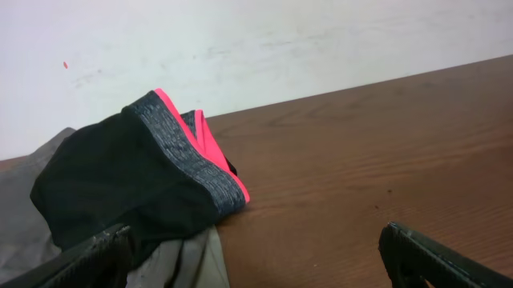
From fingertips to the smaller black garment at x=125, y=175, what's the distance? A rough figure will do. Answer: roughly 21 centimetres
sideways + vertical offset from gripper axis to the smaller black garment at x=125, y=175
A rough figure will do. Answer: 13 centimetres left, then 7 centimetres down
